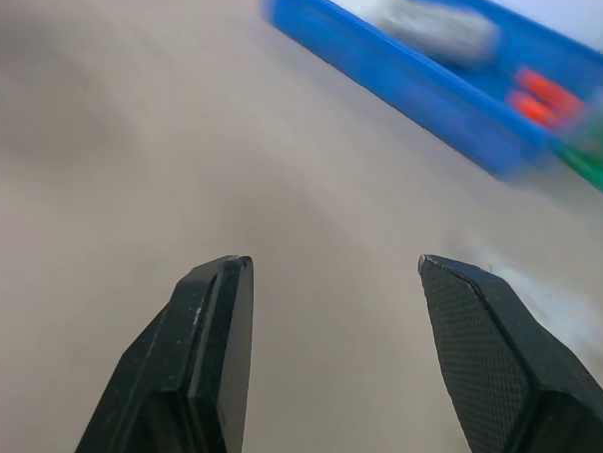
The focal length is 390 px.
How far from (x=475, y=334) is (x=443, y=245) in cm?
21.4

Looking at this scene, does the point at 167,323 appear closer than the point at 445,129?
Yes

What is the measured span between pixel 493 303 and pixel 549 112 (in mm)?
448

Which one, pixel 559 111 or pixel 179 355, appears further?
pixel 559 111

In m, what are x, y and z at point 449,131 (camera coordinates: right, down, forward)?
(0.144, -0.092, 0.382)

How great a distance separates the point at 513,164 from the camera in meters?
0.353

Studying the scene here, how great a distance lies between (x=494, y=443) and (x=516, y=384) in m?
0.013

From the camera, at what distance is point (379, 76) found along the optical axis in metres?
0.406

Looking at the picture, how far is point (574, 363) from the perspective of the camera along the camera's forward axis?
61 millimetres

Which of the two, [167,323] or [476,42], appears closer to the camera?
[167,323]

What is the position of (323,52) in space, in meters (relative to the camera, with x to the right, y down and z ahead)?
(0.025, -0.194, 0.440)

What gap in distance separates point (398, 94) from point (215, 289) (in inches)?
14.90

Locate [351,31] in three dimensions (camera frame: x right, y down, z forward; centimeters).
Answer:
(5.1, -19.8, 40.0)

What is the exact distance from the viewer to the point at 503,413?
63 millimetres

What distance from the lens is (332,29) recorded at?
0.414m

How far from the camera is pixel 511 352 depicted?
0.062 metres

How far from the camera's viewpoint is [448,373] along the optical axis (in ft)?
0.277

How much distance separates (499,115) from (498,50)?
0.209m

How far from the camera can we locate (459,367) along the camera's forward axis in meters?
0.078

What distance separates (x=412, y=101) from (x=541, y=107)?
0.151 m

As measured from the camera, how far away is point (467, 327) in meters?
0.075
